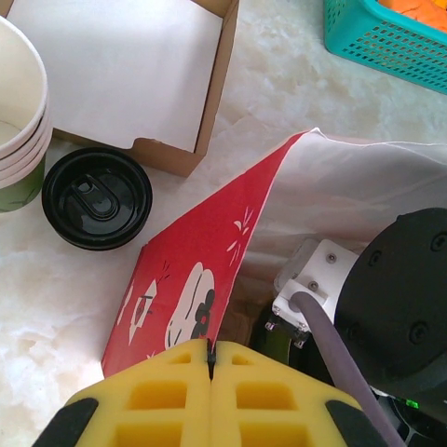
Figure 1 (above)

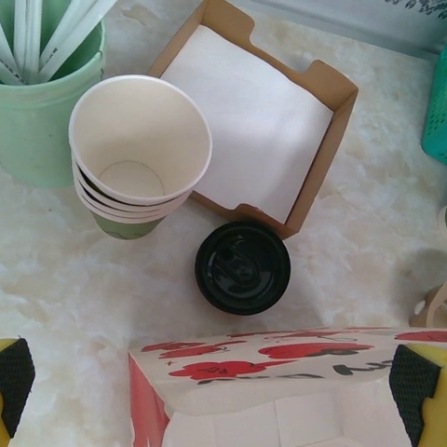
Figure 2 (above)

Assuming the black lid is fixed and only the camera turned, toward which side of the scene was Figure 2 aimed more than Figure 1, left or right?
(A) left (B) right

A

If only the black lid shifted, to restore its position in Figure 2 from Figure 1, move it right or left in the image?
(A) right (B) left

A

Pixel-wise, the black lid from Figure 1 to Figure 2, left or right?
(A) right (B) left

A

